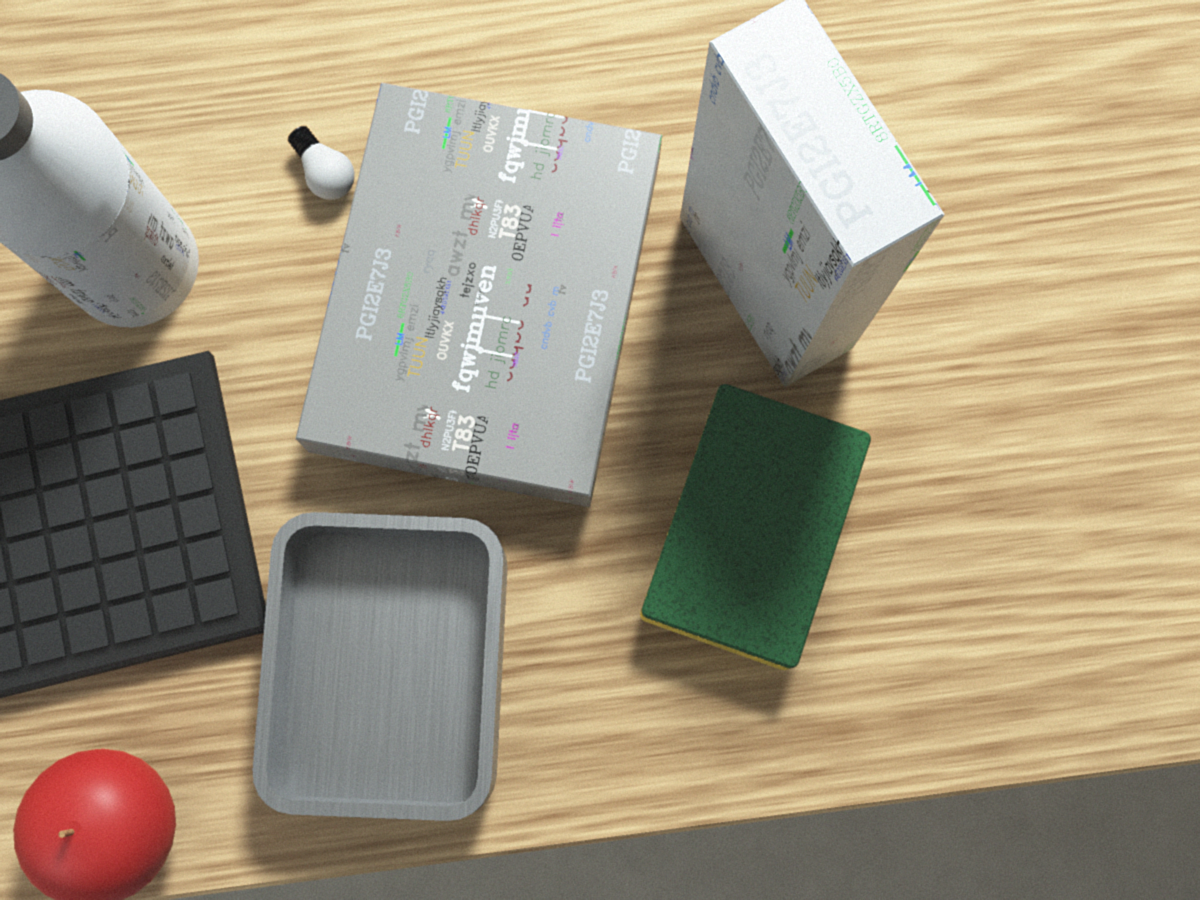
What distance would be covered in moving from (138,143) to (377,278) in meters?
0.147

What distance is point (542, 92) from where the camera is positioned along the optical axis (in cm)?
69.4

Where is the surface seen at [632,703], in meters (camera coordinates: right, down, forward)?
(0.014, 0.112, 0.640)

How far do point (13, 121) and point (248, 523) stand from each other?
0.699ft

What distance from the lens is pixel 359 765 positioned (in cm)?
63.2

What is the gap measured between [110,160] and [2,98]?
2.18 inches

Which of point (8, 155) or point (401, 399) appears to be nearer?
point (8, 155)

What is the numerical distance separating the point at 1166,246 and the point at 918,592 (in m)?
0.204

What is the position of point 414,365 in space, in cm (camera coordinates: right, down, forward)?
(-8.1, -3.7, 63.4)

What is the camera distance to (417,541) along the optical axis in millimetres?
650

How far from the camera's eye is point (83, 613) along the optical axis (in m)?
0.632

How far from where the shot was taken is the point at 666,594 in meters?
0.621

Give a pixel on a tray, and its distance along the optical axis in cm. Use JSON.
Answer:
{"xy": [381, 667], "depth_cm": 63.9}

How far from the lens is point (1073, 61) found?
698 millimetres

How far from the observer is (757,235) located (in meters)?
0.577

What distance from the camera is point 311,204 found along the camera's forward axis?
26.87 inches

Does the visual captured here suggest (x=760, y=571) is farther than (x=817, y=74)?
Yes

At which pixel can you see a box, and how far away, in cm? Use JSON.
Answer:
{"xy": [799, 191], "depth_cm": 50.1}

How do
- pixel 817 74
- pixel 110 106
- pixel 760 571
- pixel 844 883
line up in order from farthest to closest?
pixel 844 883 → pixel 110 106 → pixel 760 571 → pixel 817 74
